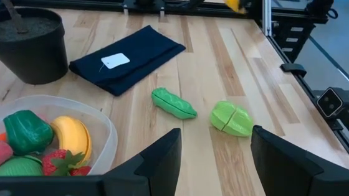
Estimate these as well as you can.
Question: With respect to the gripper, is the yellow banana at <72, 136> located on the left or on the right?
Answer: left

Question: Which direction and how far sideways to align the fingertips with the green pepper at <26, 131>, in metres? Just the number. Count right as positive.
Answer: -0.217

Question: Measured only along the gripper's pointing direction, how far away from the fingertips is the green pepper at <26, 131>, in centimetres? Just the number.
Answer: 11.8

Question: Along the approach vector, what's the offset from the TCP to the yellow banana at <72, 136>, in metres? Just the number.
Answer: 0.134

